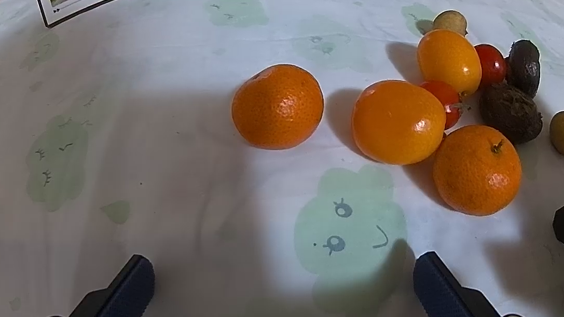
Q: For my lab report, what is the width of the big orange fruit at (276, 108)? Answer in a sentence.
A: For the big orange fruit at (276, 108), the width is 3.8 centimetres.
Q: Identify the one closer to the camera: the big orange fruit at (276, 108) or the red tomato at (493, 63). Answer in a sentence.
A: Between the big orange fruit at (276, 108) and the red tomato at (493, 63), the one closer to the camera is the big orange fruit.
